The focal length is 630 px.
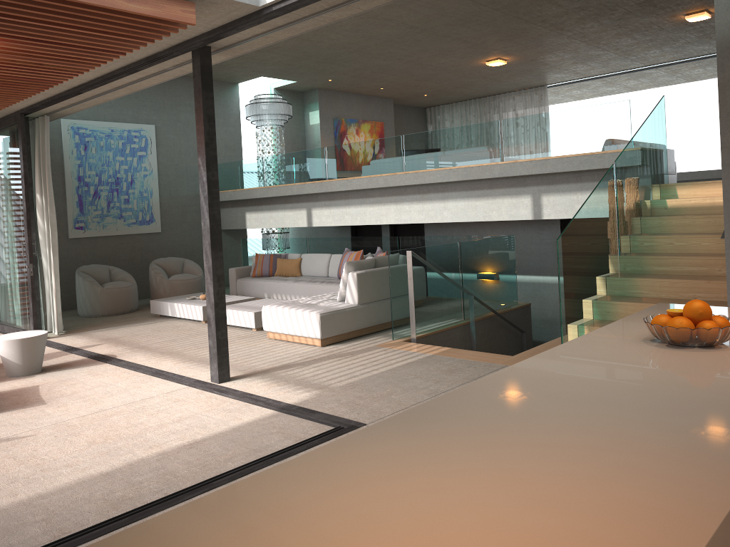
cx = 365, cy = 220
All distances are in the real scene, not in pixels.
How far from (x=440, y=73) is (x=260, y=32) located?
8877 millimetres

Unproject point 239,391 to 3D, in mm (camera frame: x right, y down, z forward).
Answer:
(-1040, 1413, 5208)

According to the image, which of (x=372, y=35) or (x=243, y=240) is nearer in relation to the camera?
(x=372, y=35)

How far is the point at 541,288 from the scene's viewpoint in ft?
32.7

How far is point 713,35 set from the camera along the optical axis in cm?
1160

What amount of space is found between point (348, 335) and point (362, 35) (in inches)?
214

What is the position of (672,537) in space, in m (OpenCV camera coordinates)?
(0.49, 0.50, 1.00)

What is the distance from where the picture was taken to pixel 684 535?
39.4 inches

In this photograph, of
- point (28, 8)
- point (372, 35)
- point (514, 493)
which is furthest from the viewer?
point (372, 35)

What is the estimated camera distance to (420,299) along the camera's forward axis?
728 cm

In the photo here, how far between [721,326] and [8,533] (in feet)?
10.8

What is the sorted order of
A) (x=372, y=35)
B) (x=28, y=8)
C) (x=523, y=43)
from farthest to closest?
(x=523, y=43) > (x=372, y=35) > (x=28, y=8)

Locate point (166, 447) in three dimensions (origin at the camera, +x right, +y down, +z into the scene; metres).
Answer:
(-1.28, 1.47, 4.07)

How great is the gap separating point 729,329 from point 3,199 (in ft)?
29.4

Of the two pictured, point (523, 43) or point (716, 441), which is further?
point (523, 43)

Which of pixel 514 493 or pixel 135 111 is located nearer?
pixel 514 493

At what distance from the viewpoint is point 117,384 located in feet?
18.7

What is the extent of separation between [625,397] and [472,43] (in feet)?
33.5

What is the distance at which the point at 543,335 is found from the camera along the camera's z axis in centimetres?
996

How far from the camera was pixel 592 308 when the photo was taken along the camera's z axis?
569cm

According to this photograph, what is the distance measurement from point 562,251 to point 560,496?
4.32 meters

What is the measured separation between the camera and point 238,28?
4895mm

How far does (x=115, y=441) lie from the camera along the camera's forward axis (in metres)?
4.23
